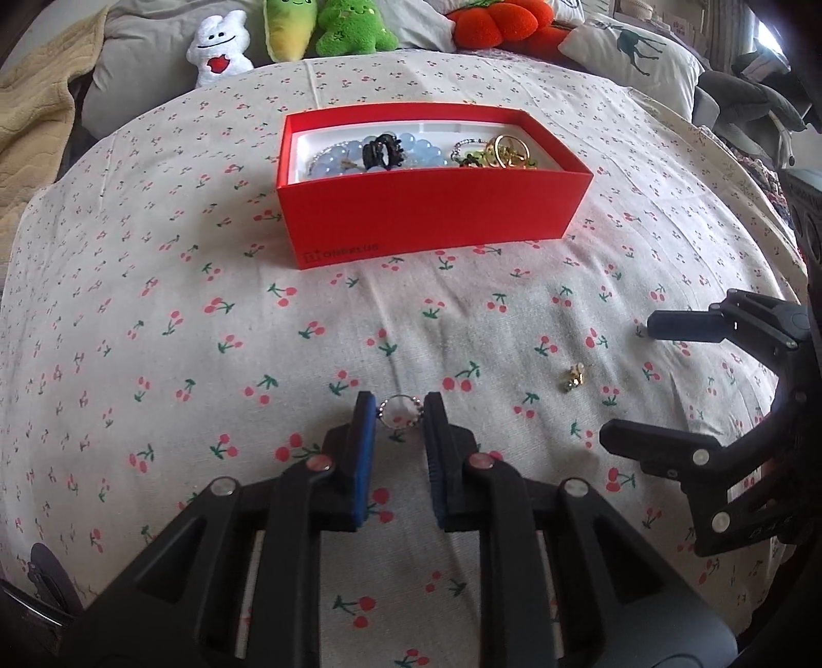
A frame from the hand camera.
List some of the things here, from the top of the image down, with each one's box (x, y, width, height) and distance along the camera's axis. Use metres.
red box: [276, 102, 317, 167], 0.147 m
gold hoop: [485, 135, 46, 34], 0.186 m
small gold earring: [566, 363, 19, 29], 0.136 m

